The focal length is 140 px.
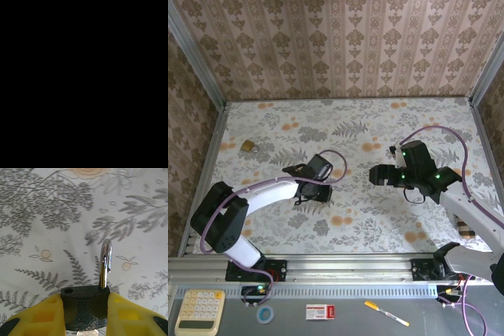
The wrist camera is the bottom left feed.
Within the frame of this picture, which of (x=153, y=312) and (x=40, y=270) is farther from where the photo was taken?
(x=40, y=270)

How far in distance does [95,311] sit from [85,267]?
44 mm

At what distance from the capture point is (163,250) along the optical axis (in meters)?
0.130

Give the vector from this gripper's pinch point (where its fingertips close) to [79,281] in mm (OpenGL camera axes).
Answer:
(-6, 8, -28)

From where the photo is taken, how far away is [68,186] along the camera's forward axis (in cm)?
11.1

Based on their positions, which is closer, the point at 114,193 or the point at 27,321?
the point at 27,321

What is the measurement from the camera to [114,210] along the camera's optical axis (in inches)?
4.67

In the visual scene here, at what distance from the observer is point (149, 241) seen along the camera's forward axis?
127 mm

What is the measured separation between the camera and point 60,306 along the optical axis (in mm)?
75

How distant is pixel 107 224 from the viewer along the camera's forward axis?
4.70 inches

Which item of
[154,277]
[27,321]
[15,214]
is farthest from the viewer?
[154,277]

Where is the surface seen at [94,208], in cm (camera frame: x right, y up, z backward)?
(0.9, 3.7, -11.6)

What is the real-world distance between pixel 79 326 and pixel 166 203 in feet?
0.418

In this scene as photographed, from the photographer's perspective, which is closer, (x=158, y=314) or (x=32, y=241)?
(x=158, y=314)

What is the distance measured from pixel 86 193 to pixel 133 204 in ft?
0.142

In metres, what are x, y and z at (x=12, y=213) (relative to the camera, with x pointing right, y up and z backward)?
(-0.057, 0.030, -0.108)

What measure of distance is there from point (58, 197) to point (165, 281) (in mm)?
128

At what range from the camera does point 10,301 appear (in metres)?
0.116

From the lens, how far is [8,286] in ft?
0.374

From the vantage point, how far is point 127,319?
0.238 ft

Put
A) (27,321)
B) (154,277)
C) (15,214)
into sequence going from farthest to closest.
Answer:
(154,277) → (15,214) → (27,321)

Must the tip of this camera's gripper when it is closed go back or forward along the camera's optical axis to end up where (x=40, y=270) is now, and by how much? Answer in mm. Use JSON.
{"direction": "forward", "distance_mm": 22}

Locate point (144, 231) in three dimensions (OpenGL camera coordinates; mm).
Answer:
(55, 18, -125)

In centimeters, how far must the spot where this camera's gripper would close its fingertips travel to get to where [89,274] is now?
3.2

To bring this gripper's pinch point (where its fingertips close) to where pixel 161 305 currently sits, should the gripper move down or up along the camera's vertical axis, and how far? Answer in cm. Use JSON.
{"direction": "down", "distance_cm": 1.9}

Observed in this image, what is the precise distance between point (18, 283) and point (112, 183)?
0.116m

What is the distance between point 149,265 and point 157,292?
0.096ft
